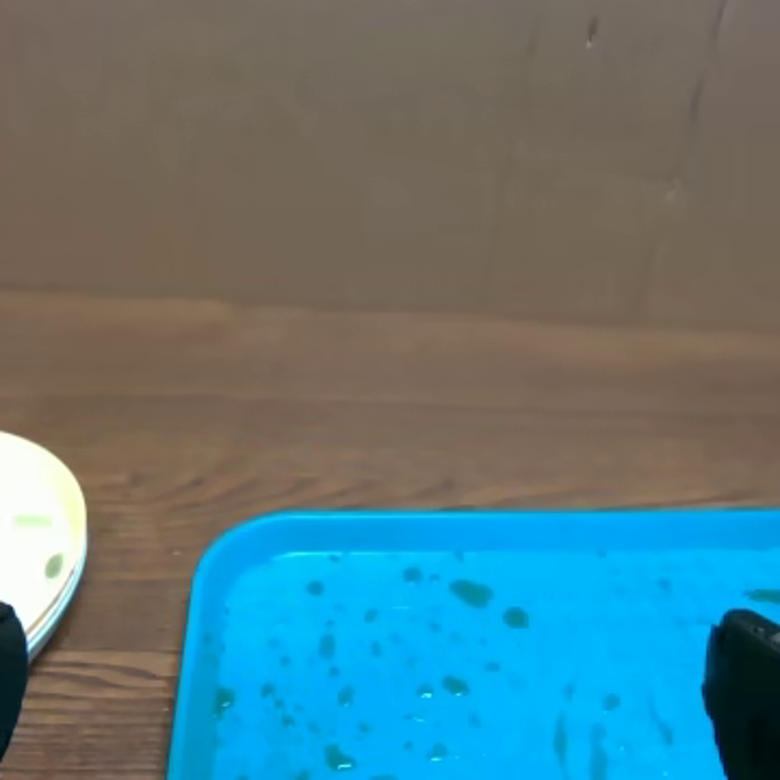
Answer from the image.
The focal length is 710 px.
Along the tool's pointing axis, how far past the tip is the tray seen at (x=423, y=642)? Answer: 15.4 cm.
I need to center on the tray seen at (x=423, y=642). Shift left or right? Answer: Right.
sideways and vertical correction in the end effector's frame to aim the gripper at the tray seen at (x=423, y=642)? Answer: 2.5 cm to the right, 15.8 cm down.
